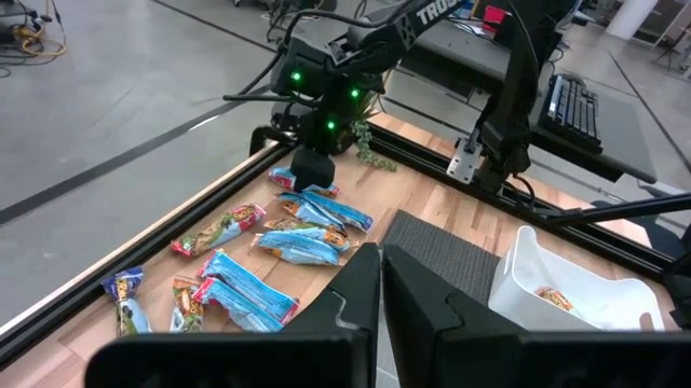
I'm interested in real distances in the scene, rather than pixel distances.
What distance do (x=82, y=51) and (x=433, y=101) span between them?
8.952ft

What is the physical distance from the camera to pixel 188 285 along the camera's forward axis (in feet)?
1.305

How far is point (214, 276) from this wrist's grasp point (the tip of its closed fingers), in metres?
0.359

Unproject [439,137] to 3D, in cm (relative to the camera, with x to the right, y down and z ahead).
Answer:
(22.2, -14.5, 84.6)

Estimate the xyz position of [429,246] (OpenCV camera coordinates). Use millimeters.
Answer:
(130, 79, 563)

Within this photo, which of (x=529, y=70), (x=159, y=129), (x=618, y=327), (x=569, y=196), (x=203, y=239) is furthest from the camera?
(x=159, y=129)

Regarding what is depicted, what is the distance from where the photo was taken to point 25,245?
1.300 metres

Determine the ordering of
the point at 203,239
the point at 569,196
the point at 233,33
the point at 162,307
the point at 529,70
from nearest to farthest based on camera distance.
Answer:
the point at 162,307, the point at 203,239, the point at 529,70, the point at 569,196, the point at 233,33

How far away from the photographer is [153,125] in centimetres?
199.6

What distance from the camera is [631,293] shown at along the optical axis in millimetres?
496

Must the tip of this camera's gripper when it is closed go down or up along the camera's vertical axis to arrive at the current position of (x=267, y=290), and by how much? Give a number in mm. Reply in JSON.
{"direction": "down", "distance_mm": 92}

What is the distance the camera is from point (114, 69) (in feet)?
7.684

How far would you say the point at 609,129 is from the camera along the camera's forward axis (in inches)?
36.68

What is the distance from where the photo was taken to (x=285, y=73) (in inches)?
17.73

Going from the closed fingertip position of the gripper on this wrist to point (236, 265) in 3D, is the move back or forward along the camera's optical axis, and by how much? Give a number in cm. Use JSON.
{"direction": "forward", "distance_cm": 31.7}

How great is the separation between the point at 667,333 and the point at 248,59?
3.221 metres

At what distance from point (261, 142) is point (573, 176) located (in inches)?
100.33

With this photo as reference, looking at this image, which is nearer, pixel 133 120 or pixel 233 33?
pixel 133 120

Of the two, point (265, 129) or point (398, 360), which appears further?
point (265, 129)

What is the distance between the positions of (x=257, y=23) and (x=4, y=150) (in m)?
2.601

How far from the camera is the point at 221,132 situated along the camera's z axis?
2093 mm

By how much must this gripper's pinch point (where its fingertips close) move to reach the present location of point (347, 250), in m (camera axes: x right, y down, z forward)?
(-0.012, 0.058, 0.393)

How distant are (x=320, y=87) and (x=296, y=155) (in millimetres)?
102

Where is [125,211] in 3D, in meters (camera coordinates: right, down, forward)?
(-0.971, 0.064, 1.512)

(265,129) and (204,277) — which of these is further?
(265,129)

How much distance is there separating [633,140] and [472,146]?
21.28 inches

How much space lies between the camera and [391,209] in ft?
2.009
